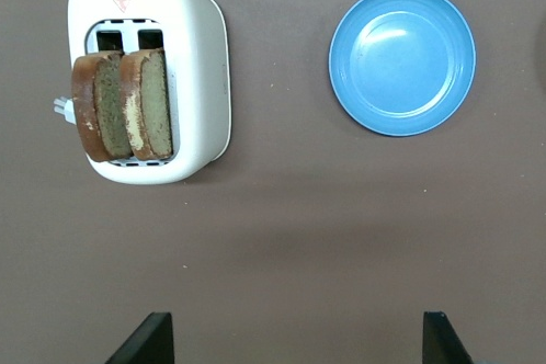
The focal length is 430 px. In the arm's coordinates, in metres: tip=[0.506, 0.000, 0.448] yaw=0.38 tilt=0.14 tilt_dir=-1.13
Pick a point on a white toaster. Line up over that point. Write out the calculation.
White toaster: pixel (197, 58)
Where the gripper would land: (315, 133)
Gap right in the image ≈ -0.118 m
Gap up in the image ≈ 0.105 m
Image right, in the arm's axes = (cos(yaw), sin(yaw)) = (cos(0.38), sin(0.38)) = (0.929, 0.371)
Image up, in the arm's axes = (-sin(yaw), cos(yaw)) = (-0.371, 0.929)
Move = gap right * image right + gap up * image up = -0.118 * (0.929, 0.371) + 0.105 * (-0.371, 0.929) = (-0.149, 0.054) m
New position = tip + move = (0.506, 0.000) + (-0.149, 0.054) = (0.357, 0.054) m
Length of the move = sqrt((-0.149)^2 + 0.054^2) = 0.158 m
Lined up before the move (within 0.02 m)? 0.158 >= 0.02, so no
